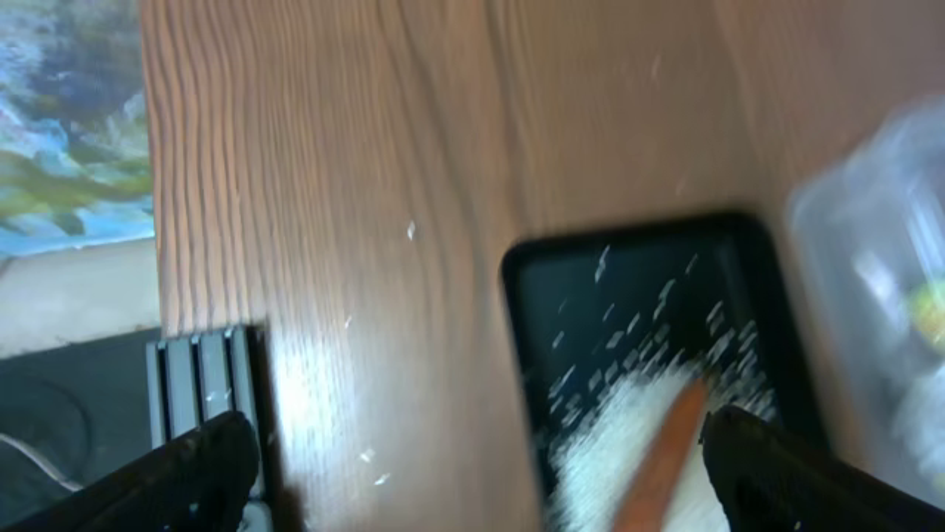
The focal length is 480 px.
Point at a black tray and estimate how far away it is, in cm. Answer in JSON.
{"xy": [588, 280], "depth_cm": 33.8}
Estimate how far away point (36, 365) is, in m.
1.093
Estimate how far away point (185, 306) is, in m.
0.316
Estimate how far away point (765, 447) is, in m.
0.076
